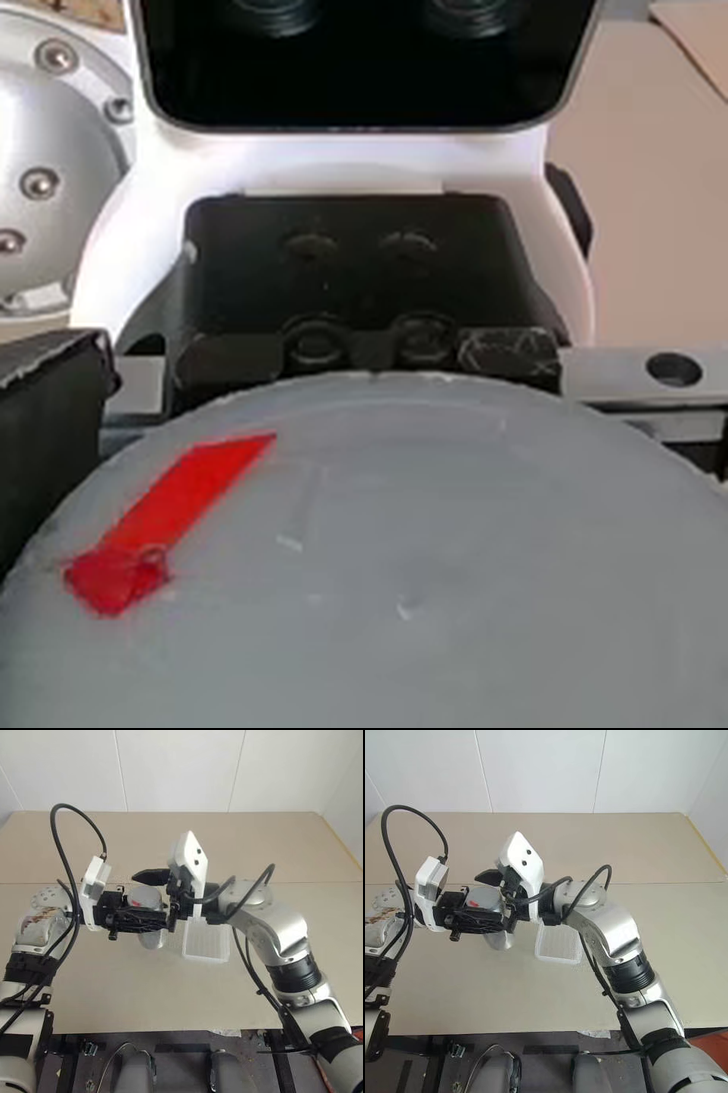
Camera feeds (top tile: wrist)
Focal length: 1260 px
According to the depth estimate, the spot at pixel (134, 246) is 0.139 meters from the camera.
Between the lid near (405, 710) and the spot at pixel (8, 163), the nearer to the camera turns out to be the lid near (405, 710).
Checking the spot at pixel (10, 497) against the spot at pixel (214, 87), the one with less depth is the spot at pixel (10, 497).
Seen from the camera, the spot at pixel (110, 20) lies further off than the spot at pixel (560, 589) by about 0.116 meters.
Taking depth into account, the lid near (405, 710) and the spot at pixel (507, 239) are 0.073 meters apart.
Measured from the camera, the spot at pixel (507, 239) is 0.134 meters away.
